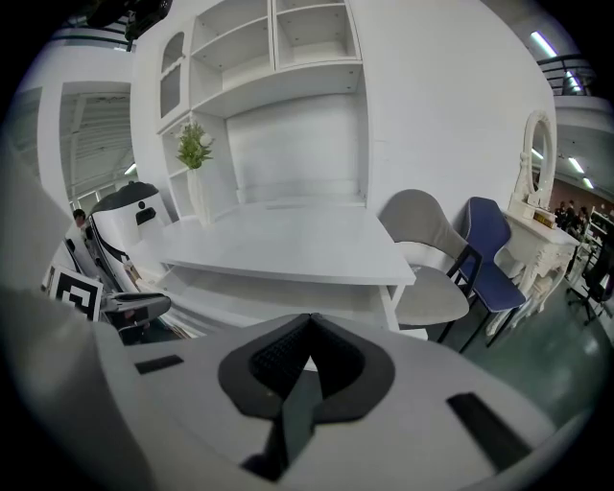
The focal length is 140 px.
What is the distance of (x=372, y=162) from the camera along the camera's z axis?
0.42 meters

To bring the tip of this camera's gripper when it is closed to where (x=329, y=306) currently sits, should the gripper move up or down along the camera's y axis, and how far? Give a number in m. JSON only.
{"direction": "down", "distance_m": 0.084}

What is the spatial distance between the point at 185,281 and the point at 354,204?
640 mm

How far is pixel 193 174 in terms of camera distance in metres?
0.39

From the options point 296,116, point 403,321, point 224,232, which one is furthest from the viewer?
point 296,116

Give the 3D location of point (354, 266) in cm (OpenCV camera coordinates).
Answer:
(7.0, 3.3, 22.7)

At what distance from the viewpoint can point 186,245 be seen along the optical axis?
0.34 metres

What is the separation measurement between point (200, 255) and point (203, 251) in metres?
0.02

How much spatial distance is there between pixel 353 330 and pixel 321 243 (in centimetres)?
22.7

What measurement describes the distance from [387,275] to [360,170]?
554mm

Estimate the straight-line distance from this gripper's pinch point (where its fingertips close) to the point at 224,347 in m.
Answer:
0.06

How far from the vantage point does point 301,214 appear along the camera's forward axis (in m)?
0.49

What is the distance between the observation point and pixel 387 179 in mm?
644

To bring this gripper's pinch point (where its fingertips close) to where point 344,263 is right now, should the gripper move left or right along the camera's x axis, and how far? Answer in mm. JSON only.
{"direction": "right", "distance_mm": 63}

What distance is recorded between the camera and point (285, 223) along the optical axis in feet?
1.37

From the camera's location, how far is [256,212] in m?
0.57

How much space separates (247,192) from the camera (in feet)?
2.56

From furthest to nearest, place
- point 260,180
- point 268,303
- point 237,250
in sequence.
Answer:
point 260,180 → point 268,303 → point 237,250

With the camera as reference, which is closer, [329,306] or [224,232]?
[329,306]

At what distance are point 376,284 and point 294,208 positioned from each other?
441 millimetres

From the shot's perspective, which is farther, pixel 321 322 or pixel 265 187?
pixel 265 187

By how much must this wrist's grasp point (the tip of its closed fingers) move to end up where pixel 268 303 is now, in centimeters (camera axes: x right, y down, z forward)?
(-9.4, 8.6, 21.9)

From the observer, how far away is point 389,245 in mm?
273

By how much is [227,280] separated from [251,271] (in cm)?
23.2

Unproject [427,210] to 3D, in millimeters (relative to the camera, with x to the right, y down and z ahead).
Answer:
(597, -179, 616)

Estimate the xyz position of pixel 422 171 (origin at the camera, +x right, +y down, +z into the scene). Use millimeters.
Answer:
(567, -376, 582)

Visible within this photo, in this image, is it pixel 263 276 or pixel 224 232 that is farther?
pixel 224 232
